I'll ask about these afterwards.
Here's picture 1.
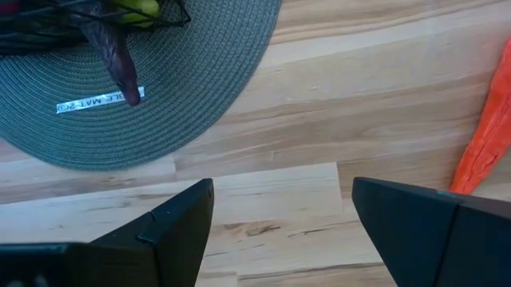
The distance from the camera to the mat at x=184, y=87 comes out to 23.6cm.
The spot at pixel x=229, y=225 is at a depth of 23.5cm.
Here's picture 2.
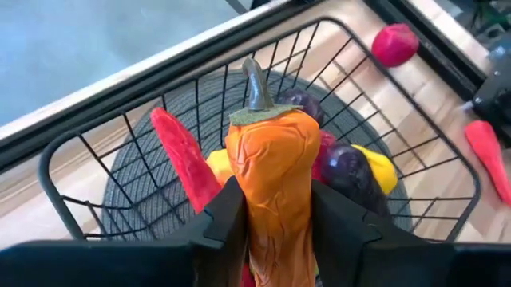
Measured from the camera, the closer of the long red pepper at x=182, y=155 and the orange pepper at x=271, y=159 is the orange pepper.
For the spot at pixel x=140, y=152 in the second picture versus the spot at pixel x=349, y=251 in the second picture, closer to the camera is the spot at pixel x=349, y=251 in the second picture.
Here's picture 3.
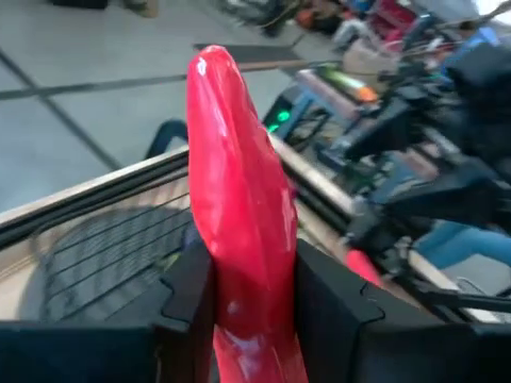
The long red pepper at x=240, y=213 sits 8.5cm from the camera.
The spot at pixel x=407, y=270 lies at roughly 72.3cm from the camera.
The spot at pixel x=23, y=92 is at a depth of 186.7cm.
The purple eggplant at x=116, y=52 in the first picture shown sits 18.6cm from the camera.
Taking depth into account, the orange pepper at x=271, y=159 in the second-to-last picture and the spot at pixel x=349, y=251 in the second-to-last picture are 3.4cm apart.
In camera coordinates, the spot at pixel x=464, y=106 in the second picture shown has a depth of 45.9cm.
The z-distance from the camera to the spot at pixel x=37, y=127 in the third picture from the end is 25.9cm.
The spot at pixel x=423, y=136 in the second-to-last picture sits 41.0cm from the camera.
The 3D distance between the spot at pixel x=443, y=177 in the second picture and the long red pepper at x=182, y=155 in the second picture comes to 38.9cm.
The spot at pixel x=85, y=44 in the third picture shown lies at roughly 266.4cm from the camera.
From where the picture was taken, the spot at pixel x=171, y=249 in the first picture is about 6.5cm away.
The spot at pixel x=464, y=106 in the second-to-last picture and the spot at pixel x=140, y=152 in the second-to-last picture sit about 53.4cm from each other.
